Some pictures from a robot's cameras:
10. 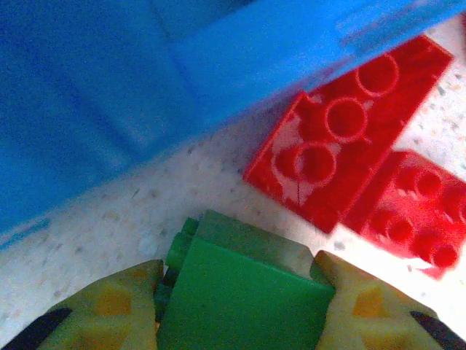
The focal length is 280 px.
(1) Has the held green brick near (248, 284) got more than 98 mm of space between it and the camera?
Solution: Nope.
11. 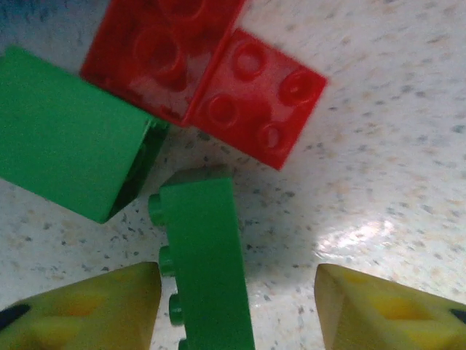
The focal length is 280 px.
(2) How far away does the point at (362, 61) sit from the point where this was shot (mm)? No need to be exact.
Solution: 102 mm.
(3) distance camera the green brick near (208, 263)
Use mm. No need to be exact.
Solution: 77 mm.
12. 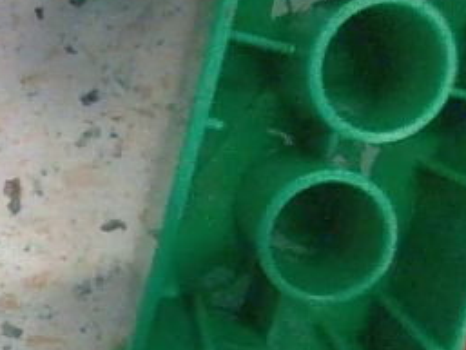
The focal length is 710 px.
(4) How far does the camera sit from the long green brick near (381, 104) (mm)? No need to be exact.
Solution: 77 mm.
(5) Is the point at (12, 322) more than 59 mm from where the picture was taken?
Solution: Yep.
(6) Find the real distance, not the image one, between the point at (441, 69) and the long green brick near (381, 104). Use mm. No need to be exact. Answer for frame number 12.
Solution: 9 mm.
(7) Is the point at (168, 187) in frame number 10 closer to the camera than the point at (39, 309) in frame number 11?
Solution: Nope.
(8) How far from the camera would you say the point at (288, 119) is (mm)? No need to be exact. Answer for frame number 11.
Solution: 84 mm.
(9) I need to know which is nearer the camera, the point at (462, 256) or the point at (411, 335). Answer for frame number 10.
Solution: The point at (411, 335).
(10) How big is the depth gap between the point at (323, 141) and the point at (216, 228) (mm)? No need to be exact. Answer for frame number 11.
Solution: 28 mm.
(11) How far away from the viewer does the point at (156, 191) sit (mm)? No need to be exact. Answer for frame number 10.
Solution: 105 mm.
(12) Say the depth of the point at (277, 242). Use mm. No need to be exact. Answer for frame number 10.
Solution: 93 mm.
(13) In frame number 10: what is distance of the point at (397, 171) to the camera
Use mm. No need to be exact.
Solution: 86 mm.
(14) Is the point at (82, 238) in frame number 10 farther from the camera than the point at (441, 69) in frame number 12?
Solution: Yep.
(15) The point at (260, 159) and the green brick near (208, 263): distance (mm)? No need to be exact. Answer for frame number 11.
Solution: 33 mm.
